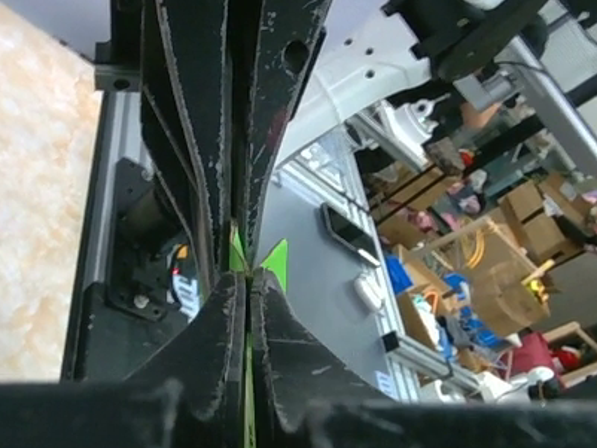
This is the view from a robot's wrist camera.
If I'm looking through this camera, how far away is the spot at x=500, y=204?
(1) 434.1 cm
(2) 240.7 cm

(1) 434.1 cm

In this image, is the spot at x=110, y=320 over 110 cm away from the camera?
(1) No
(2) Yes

(1) No

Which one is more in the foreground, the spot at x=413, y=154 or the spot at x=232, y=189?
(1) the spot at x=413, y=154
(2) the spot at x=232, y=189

(2) the spot at x=232, y=189

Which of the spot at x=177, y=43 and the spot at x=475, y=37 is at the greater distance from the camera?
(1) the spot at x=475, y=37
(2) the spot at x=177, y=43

(1) the spot at x=475, y=37

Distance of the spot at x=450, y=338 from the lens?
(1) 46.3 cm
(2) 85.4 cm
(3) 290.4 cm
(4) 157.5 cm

(3) 290.4 cm

